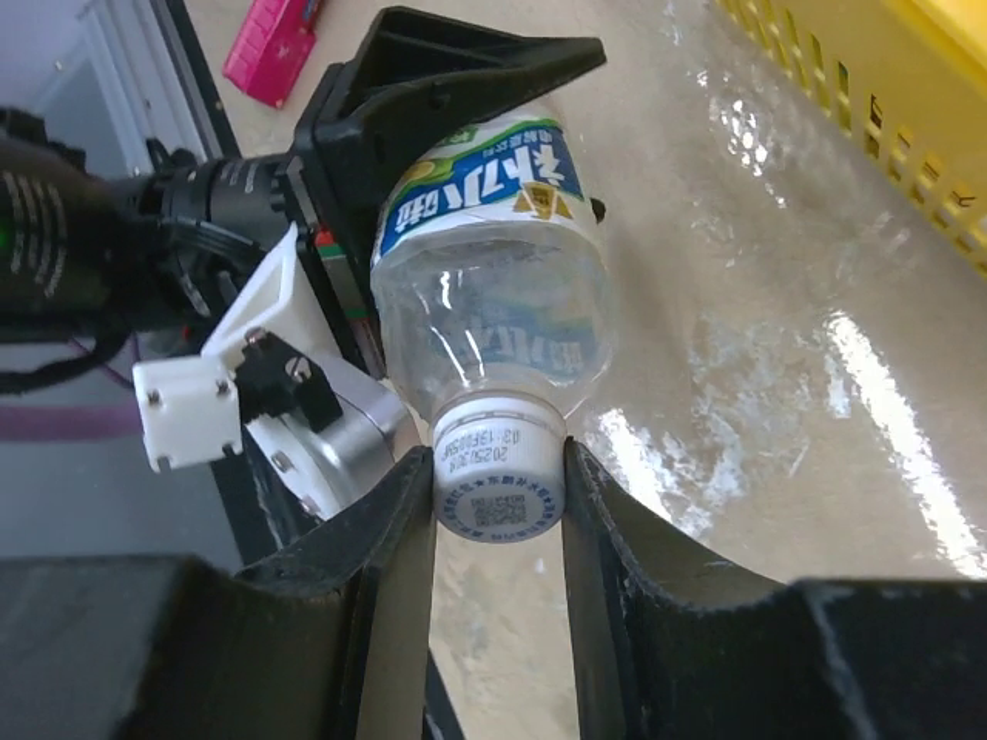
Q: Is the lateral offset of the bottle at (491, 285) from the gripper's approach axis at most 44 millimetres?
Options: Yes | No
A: Yes
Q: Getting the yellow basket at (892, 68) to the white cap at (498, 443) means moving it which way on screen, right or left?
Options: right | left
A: left
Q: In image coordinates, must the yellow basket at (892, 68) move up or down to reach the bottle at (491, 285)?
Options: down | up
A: down
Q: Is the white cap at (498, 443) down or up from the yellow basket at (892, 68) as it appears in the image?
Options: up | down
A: down
